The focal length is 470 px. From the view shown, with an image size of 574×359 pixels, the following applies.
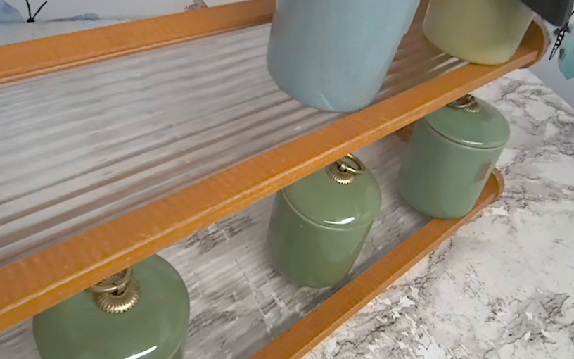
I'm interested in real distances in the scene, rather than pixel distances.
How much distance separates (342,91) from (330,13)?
44 mm

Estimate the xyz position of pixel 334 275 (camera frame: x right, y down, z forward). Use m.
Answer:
(0.036, 0.068, 0.352)

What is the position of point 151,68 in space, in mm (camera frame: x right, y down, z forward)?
(-80, -61, 283)

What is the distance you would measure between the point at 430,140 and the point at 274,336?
0.199 metres

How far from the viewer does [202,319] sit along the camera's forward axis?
0.343 metres

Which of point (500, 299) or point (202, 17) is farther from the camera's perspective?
point (500, 299)

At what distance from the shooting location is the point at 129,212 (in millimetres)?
200

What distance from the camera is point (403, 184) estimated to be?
0.447m

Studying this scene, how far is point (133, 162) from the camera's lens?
0.751 ft

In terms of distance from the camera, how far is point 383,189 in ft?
1.572

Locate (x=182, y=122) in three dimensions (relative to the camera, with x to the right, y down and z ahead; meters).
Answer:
(-0.056, -0.028, 0.254)

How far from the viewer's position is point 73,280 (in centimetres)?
17.4

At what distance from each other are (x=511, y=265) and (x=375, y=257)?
0.470 ft

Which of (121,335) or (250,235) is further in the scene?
(250,235)

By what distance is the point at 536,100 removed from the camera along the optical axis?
0.689 m

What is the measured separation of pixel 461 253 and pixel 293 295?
0.179 meters

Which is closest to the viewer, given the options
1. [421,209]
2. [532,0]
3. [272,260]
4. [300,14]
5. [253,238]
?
[300,14]

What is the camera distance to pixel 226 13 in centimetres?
32.7

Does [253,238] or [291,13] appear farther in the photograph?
[253,238]

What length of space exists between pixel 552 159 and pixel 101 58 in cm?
54.6

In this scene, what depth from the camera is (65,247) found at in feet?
0.598

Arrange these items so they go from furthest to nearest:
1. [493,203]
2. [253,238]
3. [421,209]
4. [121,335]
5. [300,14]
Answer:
[493,203] > [421,209] > [253,238] > [300,14] > [121,335]

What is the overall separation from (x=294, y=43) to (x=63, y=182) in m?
0.139
